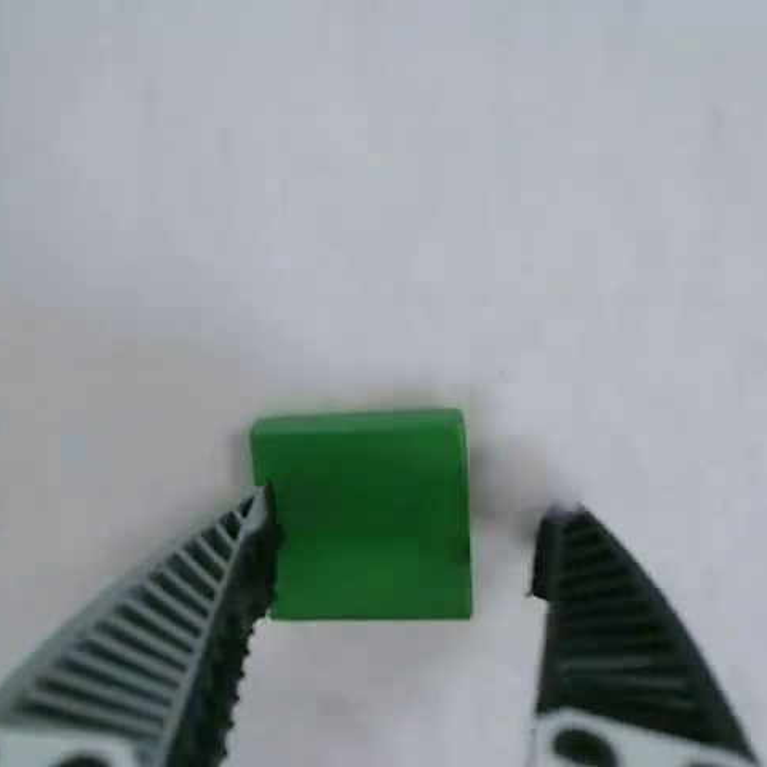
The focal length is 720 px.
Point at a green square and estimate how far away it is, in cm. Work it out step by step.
Position in the image: (371, 486)
Opposite edges: (357, 412), (365, 619)
Apparent size = sqrt((365 - 357)^2 + (619 - 412)^2) = 207 px
True size ≈ 3.5 cm
Distance from the camera = focal length * true size / apparent size = 720 * 3.5 / 207 = 12.2 cm
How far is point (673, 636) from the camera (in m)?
0.089
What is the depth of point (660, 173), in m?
0.113
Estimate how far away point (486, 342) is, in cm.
12.0
